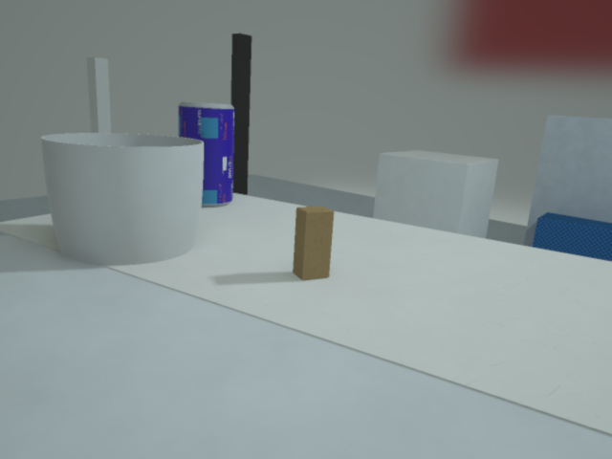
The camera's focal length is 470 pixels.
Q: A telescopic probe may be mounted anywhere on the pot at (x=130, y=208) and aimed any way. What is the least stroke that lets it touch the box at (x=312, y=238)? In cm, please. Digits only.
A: 9.0
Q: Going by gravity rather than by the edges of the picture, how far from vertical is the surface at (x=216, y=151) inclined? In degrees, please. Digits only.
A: 0
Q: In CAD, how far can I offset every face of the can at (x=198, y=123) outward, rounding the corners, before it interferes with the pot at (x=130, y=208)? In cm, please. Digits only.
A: 9.8
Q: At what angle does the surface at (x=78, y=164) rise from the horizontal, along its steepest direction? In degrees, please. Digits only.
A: 89
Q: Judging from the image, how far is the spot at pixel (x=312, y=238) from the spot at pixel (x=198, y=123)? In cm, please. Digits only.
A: 26.6
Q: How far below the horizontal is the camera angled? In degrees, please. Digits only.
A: 15
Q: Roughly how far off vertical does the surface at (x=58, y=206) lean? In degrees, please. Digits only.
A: 4
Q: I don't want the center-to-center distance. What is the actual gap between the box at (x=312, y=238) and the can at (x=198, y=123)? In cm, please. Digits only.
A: 23.4
